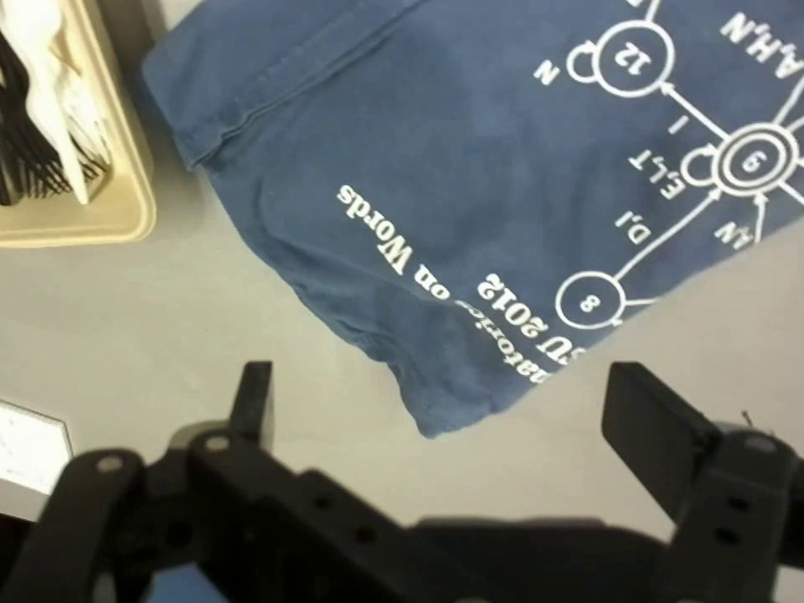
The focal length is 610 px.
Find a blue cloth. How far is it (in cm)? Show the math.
Pixel: (492, 162)
Opposite edges: (231, 218), (797, 218)
Size in pixels = 797 - 231 = 566 px
Real size ~ 24.8 cm
Depth = focal length * real size / size in pixels = 610 * 24.8 / 566 = 26.7 cm
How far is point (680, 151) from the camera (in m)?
0.24
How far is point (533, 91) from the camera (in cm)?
25.7
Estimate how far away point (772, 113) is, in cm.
22.3
